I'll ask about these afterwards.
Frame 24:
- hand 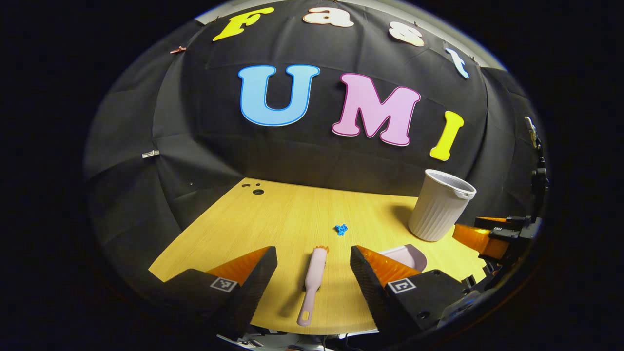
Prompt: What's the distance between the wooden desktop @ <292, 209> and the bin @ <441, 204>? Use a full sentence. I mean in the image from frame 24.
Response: In the real scene, the wooden desktop @ <292, 209> and the bin @ <441, 204> are separated by 50.2 cm, point to point.

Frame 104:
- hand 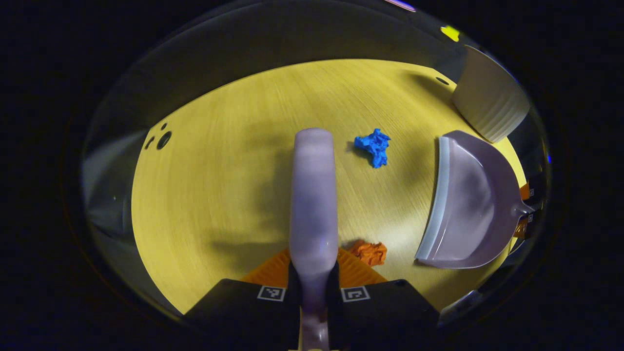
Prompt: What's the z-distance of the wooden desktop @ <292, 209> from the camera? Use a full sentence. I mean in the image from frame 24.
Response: From the look of it, the wooden desktop @ <292, 209> is 55.9 cm from the camera.

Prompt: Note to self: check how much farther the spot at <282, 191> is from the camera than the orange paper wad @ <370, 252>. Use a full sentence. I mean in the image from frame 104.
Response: The spot at <282, 191> is farther from the camera than the orange paper wad @ <370, 252> by 3.6 cm.

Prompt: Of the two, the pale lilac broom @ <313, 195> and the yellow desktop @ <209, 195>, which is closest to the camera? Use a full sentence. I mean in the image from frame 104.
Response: Checking the pale lilac broom @ <313, 195> against the yellow desktop @ <209, 195>, the one with less depth is the pale lilac broom.

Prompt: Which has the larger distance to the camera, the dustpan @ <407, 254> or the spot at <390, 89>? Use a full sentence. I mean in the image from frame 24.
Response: Out of the dustpan @ <407, 254> and the spot at <390, 89>, the one further from the camera is the spot at <390, 89>.

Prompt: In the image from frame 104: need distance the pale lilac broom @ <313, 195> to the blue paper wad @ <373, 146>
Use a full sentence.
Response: From the pale lilac broom @ <313, 195> to the blue paper wad @ <373, 146> it is 10.1 cm.

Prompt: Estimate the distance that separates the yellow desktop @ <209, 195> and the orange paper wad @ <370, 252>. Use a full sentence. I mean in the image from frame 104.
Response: The Euclidean distance from the yellow desktop @ <209, 195> to the orange paper wad @ <370, 252> measures 19.1 cm.

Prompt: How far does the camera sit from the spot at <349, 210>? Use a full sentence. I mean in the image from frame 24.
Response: The distance between the camera and the spot at <349, 210> comes out to 59.0 cm.

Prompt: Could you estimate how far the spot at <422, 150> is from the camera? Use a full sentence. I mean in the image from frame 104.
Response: The scene depth at the spot at <422, 150> is 17.1 cm.

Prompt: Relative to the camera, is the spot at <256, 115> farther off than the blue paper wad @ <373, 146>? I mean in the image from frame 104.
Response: yes

